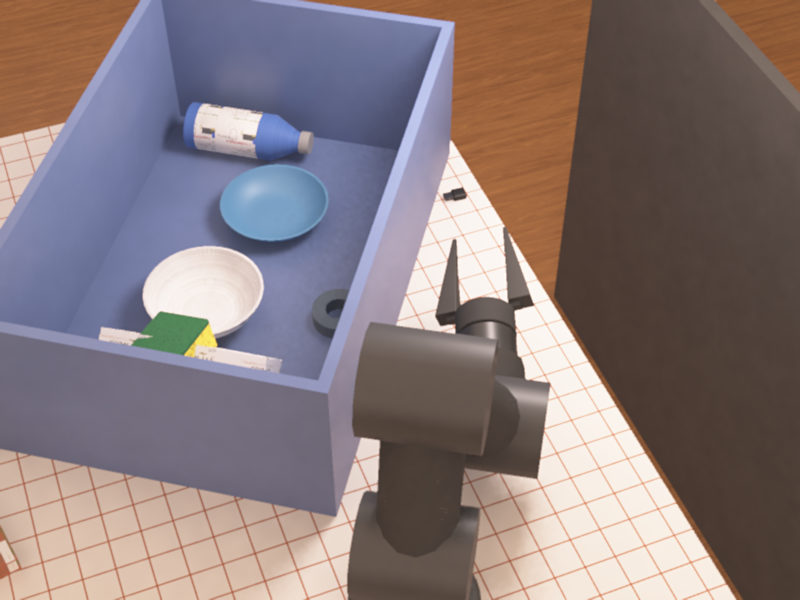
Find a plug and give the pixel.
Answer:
(455, 194)

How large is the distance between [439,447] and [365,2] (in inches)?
90.50

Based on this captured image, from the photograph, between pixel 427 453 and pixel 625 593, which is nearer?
pixel 427 453

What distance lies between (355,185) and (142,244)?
293mm

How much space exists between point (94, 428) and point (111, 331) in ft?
0.398

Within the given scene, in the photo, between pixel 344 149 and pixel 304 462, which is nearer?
pixel 304 462

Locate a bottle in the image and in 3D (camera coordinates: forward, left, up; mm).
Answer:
(242,132), at (1749, 211, 224)

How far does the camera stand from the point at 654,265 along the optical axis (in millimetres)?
2120

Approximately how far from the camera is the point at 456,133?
292.0 cm

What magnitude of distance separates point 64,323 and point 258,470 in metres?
0.355

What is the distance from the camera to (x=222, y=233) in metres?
1.698

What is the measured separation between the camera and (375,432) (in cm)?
111.4

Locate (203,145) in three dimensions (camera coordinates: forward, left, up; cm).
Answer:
(177.3, 26.6, 20.9)

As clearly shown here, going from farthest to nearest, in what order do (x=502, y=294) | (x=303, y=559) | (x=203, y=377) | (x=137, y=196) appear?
(x=137, y=196) → (x=502, y=294) → (x=303, y=559) → (x=203, y=377)

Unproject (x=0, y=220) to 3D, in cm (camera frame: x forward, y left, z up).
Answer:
(171.8, 52.5, 10.5)

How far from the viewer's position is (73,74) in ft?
10.040

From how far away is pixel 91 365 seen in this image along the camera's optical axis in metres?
1.310

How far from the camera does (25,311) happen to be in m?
1.465

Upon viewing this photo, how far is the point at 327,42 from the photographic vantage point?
169.2 centimetres
